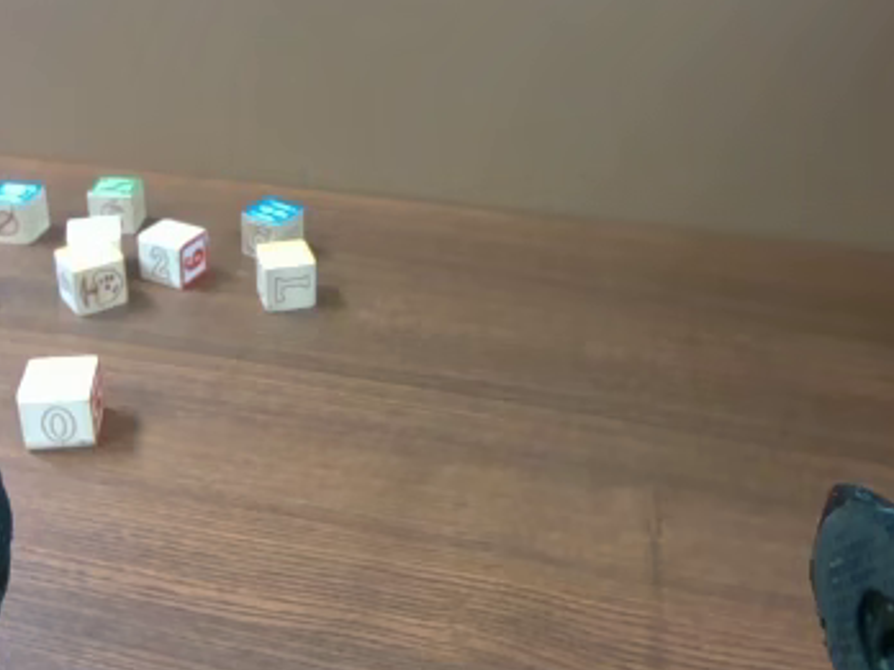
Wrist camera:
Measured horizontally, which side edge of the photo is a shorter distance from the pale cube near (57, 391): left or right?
Left.
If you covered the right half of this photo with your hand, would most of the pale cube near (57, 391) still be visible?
Yes.
